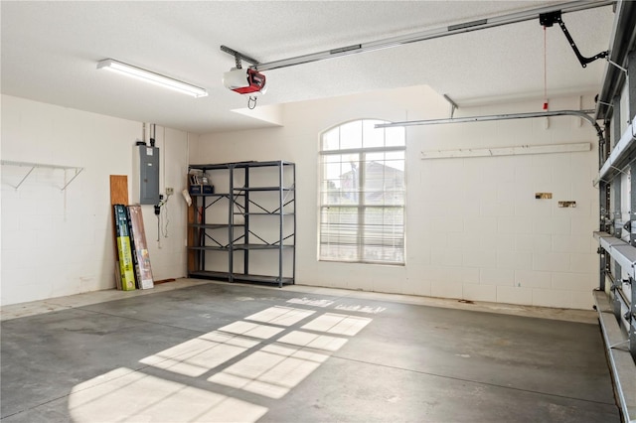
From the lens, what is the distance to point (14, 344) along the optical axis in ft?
13.5

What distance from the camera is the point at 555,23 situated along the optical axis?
11.1 feet

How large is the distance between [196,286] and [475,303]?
15.0 feet

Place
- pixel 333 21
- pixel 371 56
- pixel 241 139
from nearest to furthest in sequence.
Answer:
pixel 333 21, pixel 371 56, pixel 241 139

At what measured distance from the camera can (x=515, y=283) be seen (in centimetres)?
599

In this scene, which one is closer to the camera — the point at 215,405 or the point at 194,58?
the point at 215,405

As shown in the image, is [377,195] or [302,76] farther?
[377,195]

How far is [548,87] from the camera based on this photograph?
5371 mm

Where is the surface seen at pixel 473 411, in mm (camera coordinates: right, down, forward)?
(1023, 1318, 2783)

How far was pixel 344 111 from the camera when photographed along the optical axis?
284 inches

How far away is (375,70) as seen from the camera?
15.5 feet

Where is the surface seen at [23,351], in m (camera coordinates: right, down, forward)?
(-2.72, 1.29, 3.91)

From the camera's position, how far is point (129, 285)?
273 inches

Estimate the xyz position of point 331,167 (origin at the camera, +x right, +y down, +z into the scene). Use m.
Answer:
(0.24, -0.78, 7.42)

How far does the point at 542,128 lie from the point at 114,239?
6839 mm

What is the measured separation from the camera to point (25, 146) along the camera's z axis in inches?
232

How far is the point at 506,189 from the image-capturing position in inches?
239

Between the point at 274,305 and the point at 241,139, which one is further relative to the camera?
the point at 241,139

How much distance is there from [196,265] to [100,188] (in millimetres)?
2472

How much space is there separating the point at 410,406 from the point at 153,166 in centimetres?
636

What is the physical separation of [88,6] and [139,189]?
455 centimetres

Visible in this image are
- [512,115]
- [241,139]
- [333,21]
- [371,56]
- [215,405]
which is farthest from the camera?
[241,139]

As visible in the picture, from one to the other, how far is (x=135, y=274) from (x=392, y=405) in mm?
5511
